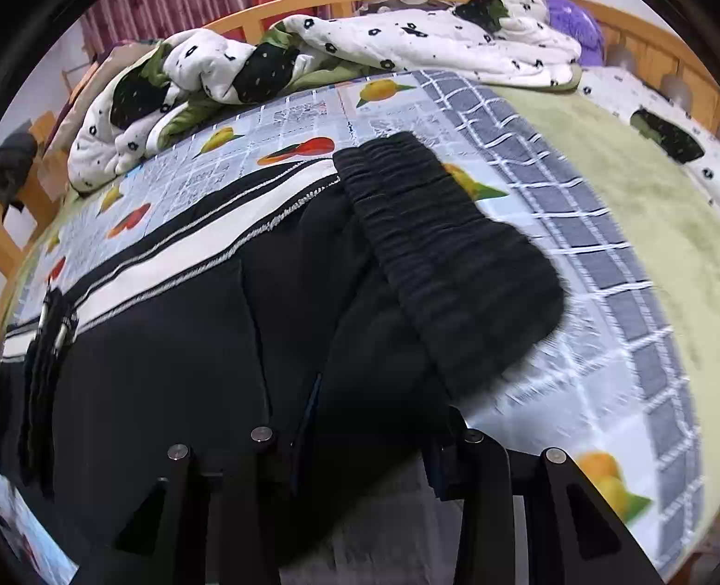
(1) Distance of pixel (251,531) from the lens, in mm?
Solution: 39 millimeters.
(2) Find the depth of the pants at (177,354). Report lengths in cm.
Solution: 13.6 centimeters.
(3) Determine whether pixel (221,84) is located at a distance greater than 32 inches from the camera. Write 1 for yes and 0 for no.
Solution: 0
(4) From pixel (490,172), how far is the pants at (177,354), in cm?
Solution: 27.1 centimeters.
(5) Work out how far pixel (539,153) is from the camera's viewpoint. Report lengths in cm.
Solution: 22.1 centimeters.
